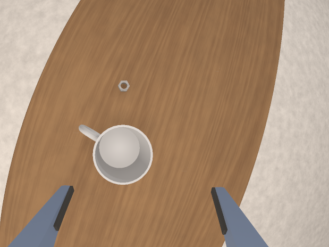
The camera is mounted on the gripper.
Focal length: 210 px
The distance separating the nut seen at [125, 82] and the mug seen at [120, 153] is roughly 13.4 cm.
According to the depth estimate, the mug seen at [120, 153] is 38.7 cm from the camera.
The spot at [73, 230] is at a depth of 36.1 cm.
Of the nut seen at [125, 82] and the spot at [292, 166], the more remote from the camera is the spot at [292, 166].
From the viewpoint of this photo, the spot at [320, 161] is 144.5 cm away.
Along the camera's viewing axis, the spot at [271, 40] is 49.7 cm out.
